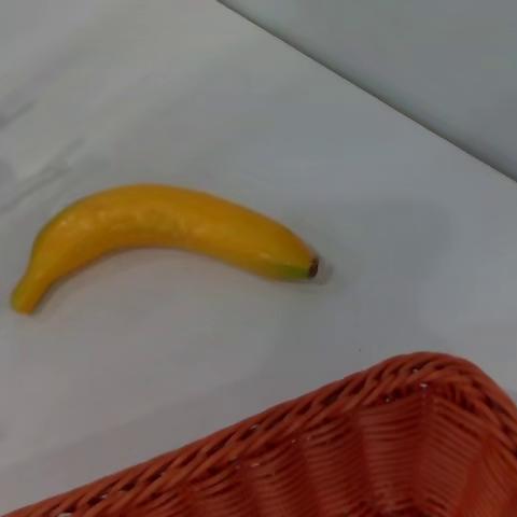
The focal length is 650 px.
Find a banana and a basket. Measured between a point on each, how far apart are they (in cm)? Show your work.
Banana: at (131, 215), depth ~ 39.3 cm
Basket: at (416, 435), depth ~ 28.2 cm
Gap across the image ~ 18.9 cm
Depth gap = 39.3 - 28.2 = 11.1 cm
Distance = sqrt(gap across the image**2 + depth gap**2) = sqrt(18.9**2 + 11.1**2) = 21.9 cm
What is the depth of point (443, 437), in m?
0.279
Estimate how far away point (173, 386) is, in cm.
36.8
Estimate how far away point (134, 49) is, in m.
0.538
